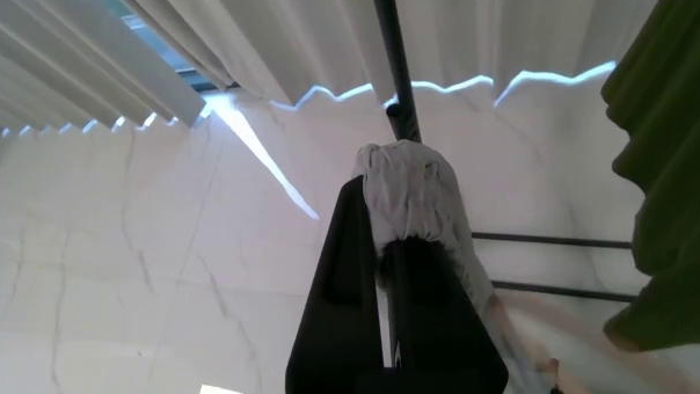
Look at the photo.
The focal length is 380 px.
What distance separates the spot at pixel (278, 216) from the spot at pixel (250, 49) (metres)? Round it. About 0.61 m.
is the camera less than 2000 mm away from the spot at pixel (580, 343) Yes.
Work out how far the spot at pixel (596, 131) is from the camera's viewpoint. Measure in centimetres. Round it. About 120 cm.
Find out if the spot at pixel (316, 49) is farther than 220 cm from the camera No.
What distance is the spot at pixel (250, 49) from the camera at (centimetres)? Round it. About 132 cm.
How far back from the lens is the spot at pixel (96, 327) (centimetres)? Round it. About 140 cm.
